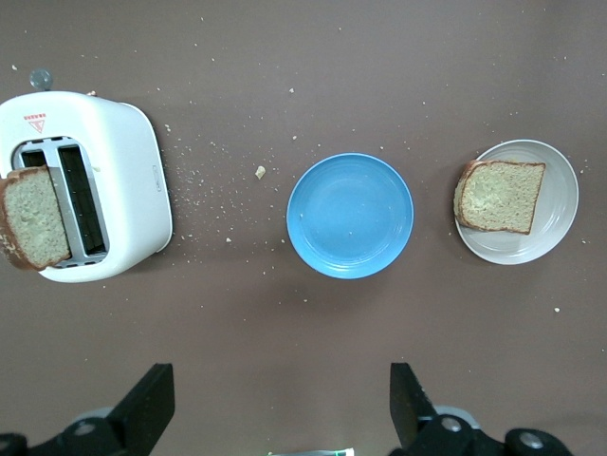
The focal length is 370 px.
Tell me which of point (410, 387) and point (210, 167) sits nearer to the lens. Point (410, 387).
What distance separates the toaster from the camera? About 0.456 m.
Would point (246, 417) be more than 0.45 m from the camera in this shot? (yes/no) Yes.
